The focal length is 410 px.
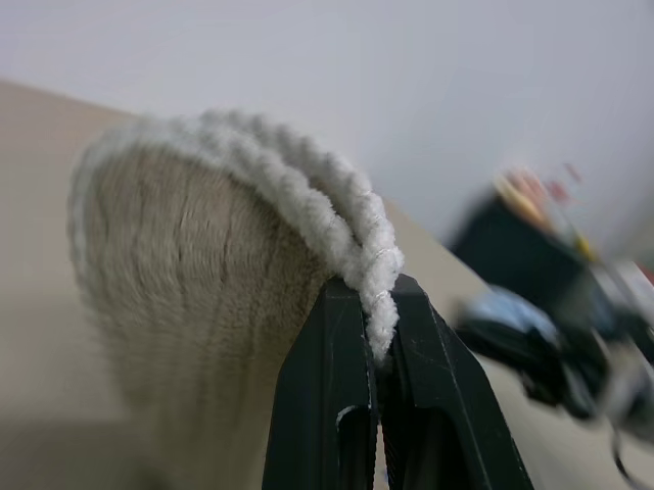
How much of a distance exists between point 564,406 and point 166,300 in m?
0.278

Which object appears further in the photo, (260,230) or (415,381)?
(260,230)

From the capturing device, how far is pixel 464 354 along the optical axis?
6.6 cm

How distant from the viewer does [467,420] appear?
58mm

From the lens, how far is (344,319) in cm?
6.9

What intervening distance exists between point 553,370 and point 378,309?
0.840ft

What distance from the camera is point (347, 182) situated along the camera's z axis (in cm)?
8.7

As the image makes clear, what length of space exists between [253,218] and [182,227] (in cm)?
1.8

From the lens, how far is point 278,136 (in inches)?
3.75

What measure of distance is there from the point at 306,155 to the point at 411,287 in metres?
0.039

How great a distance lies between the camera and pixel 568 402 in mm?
264

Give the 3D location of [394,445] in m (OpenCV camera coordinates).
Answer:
(0.011, 0.033, 0.065)

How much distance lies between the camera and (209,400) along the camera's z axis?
0.381ft

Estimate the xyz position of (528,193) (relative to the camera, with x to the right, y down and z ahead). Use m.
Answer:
(0.568, -0.149, 1.127)

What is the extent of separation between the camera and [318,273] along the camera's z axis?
9.2 centimetres

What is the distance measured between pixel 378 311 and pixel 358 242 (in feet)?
0.056

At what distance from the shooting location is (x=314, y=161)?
0.092 m

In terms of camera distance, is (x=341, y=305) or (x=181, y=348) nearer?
(x=341, y=305)

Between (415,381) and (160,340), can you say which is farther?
(160,340)

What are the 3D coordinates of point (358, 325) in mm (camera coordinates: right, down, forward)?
(5, 13, 68)

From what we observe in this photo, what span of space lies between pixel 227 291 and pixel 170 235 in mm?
20
